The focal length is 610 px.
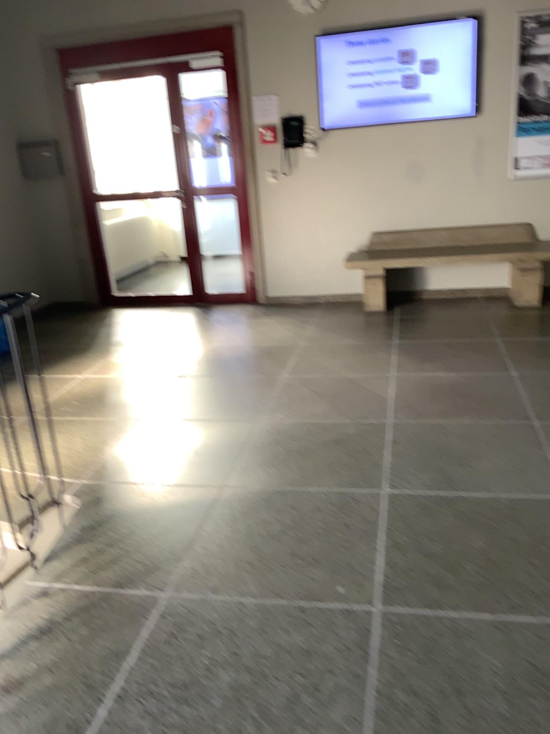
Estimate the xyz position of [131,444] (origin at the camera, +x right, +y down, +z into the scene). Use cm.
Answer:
(-74, 41, 310)

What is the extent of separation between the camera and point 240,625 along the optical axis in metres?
1.85

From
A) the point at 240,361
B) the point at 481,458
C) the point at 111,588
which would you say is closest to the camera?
the point at 111,588

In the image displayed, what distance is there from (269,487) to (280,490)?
0.06 m

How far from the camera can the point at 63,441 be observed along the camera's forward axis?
10.5ft

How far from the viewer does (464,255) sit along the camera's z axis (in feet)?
16.1

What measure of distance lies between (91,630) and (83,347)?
3.23 metres

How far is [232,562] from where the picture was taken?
7.05ft

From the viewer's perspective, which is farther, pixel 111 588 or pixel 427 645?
pixel 111 588

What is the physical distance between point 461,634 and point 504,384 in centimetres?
200

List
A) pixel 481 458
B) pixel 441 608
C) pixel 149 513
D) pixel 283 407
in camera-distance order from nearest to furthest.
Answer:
pixel 441 608 → pixel 149 513 → pixel 481 458 → pixel 283 407

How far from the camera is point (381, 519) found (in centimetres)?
231

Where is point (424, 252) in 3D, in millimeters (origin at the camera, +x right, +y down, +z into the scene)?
(1209, -919, 4973)

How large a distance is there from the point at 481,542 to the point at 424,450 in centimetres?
70

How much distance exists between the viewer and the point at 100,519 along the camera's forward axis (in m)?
2.48

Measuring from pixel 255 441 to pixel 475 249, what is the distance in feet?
9.32

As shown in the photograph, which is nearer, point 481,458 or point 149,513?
point 149,513

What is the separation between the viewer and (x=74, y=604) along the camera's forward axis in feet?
6.55

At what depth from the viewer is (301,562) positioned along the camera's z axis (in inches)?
83.3

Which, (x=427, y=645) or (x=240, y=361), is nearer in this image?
(x=427, y=645)

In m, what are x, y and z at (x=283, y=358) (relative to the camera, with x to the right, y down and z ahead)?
(0.05, -0.04, 4.20)

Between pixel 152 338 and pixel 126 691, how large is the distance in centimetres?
347

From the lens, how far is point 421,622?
1789mm
